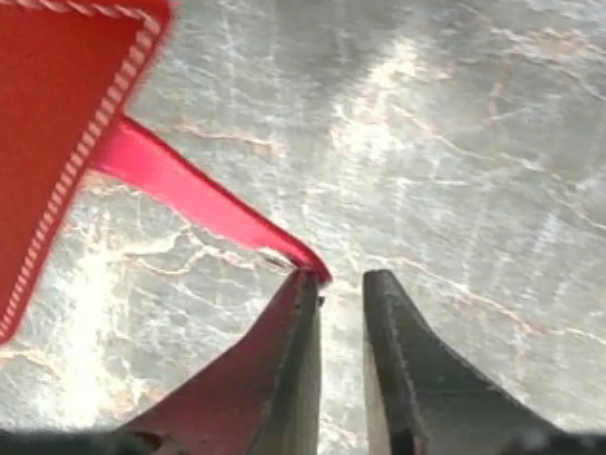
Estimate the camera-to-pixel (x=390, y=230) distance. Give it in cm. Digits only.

21.9

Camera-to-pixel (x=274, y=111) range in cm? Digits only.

22.0

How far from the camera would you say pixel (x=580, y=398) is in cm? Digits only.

21.4

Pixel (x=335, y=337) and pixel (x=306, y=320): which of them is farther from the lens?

pixel (x=335, y=337)

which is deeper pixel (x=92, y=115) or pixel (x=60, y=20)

pixel (x=92, y=115)

